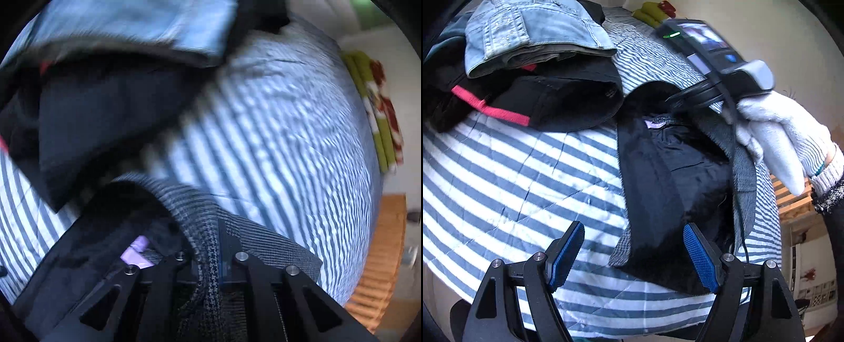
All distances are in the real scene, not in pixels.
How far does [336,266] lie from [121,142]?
468 millimetres

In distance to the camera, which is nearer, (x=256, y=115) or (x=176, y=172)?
(x=176, y=172)

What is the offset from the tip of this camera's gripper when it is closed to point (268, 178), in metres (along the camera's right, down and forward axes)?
(0.062, -0.040, 0.043)

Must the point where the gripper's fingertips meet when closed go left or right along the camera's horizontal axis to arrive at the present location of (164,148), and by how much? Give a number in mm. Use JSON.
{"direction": "left", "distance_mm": 39}

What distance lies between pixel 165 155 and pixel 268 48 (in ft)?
0.83

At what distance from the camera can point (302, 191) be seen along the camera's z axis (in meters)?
0.20

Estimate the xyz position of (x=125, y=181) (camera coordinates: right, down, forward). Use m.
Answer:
(-0.059, 0.000, 0.103)

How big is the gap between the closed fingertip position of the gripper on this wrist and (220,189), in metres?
0.04

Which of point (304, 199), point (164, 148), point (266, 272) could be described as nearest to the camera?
point (266, 272)

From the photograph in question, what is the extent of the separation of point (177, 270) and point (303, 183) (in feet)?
0.65

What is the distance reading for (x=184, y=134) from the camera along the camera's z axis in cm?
13.6

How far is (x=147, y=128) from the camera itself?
4.48 inches

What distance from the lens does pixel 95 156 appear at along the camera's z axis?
3.65 inches

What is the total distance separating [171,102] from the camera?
0.386ft

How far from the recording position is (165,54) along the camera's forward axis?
0.314ft

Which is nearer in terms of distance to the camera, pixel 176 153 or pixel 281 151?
pixel 176 153

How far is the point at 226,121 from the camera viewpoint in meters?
0.15

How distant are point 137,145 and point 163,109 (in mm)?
35

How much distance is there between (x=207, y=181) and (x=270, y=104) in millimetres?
133

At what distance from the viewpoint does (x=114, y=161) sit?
0.11 metres

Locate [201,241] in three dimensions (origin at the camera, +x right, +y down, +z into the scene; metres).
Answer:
(-0.005, 0.034, 0.088)

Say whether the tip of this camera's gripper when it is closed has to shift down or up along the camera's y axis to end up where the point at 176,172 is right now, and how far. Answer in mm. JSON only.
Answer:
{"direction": "up", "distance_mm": 44}

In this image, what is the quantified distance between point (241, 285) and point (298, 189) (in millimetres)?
169

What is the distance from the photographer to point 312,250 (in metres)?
0.21

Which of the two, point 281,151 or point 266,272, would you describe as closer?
point 266,272

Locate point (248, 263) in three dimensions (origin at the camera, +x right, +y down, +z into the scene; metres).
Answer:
(0.020, 0.042, 0.076)

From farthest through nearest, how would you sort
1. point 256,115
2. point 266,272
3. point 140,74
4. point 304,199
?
point 304,199 > point 256,115 > point 140,74 > point 266,272
